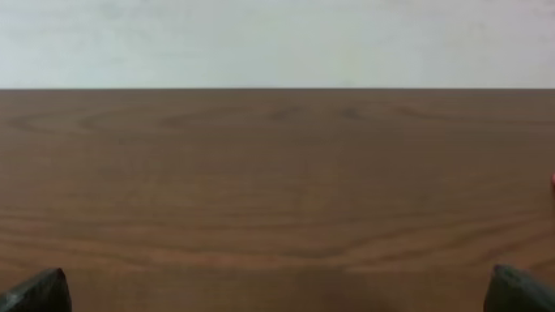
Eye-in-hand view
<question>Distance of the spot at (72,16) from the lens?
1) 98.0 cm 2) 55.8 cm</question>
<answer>2</answer>
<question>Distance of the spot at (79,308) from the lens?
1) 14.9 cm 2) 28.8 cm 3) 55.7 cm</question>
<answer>2</answer>
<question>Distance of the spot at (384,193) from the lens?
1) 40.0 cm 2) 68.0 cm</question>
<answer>1</answer>
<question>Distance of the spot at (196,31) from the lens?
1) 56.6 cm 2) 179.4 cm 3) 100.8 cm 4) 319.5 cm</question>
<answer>1</answer>
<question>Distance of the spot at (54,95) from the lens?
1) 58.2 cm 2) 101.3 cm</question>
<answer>1</answer>
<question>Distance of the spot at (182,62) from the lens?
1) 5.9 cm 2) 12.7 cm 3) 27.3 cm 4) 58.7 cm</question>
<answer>4</answer>
